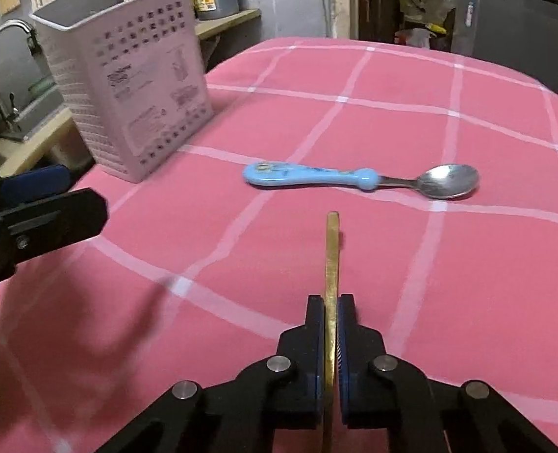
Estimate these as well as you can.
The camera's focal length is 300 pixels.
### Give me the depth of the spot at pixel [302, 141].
22.9 centimeters

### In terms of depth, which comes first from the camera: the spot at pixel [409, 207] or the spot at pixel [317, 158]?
The spot at pixel [409, 207]

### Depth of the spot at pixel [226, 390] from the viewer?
7.1 centimeters

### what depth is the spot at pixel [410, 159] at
19.3 centimeters

